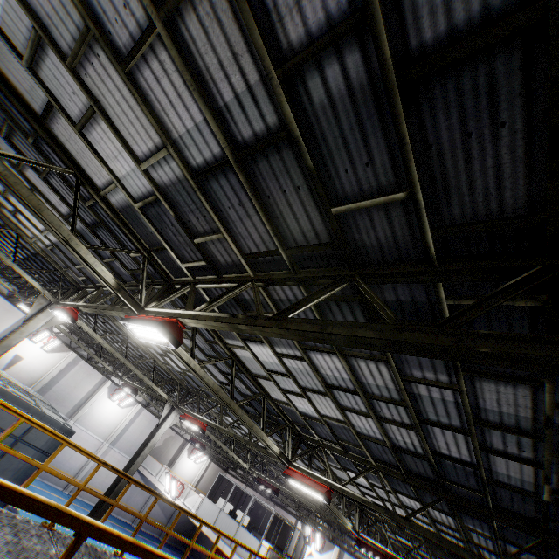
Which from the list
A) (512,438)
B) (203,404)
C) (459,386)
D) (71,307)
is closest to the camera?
(459,386)

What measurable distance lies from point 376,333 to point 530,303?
162 centimetres

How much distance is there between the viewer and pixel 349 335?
2812 mm

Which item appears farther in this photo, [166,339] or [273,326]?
[166,339]

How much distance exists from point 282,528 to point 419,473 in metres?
28.9

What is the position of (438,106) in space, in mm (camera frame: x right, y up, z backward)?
(1252, 1362, -2207)

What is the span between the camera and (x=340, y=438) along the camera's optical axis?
8734mm

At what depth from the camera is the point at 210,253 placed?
5238 millimetres

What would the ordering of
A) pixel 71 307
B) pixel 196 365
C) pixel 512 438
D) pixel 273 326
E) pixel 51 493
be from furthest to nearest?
pixel 51 493 → pixel 71 307 → pixel 196 365 → pixel 512 438 → pixel 273 326

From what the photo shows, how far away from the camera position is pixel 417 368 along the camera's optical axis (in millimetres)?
4527

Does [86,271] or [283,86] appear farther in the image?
[86,271]

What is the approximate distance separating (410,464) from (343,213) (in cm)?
747

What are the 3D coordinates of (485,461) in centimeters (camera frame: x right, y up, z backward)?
(400, -354, -544)

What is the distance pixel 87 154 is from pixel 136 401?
2885cm

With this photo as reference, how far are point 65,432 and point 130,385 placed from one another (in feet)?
12.7

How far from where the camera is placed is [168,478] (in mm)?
23266

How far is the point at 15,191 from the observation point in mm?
4688

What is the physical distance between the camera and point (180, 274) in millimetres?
6469

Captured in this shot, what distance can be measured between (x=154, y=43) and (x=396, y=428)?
7.89 m

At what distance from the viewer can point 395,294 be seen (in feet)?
12.2

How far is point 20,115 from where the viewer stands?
5.25m

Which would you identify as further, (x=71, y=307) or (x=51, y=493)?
(x=51, y=493)

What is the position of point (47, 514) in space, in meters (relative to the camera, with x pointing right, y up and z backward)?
(-2.17, -2.20, -2.62)
